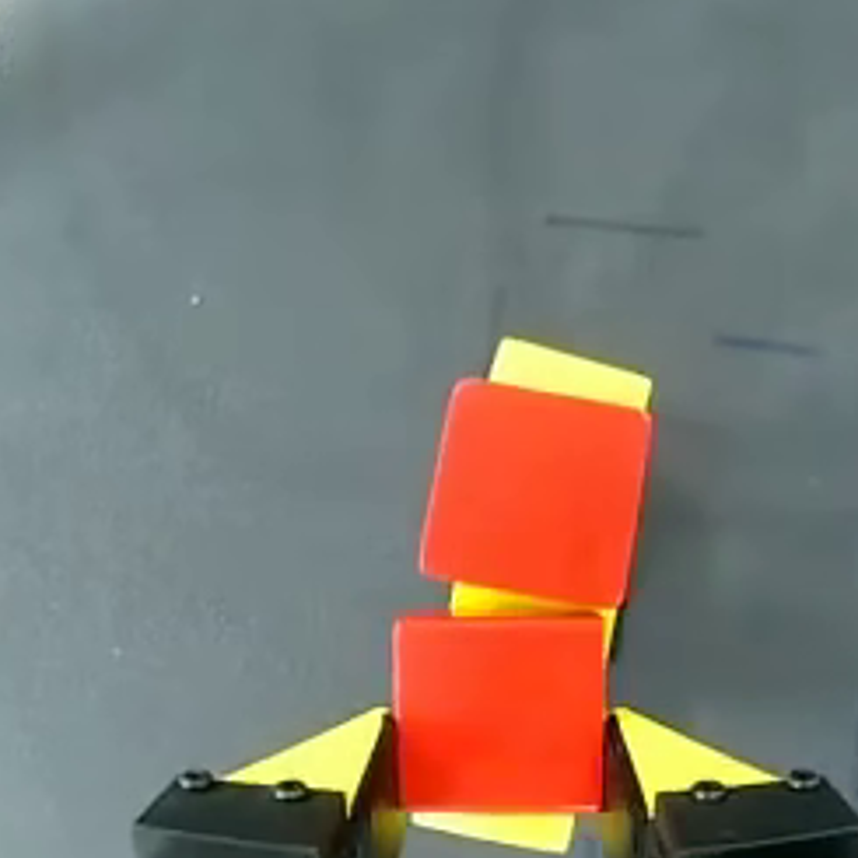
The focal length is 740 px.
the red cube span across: 3 cm
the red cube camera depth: 10 cm
